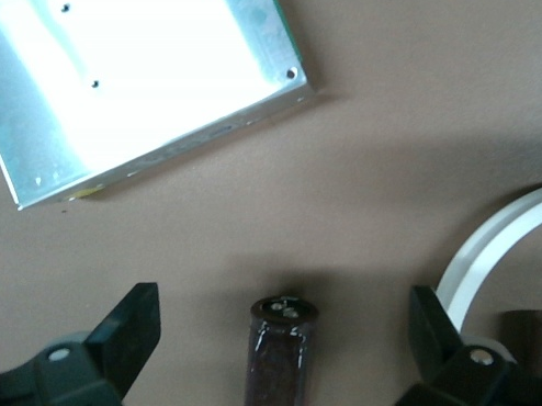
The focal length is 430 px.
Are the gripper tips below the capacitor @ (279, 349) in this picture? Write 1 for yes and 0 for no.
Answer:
0
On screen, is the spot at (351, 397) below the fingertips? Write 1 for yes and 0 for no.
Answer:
1
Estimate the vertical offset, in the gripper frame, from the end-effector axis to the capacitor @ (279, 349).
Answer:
down by 0.9 in
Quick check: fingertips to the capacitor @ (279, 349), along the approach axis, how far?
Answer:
0.4 in
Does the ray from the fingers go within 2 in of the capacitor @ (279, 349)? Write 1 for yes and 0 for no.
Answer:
1
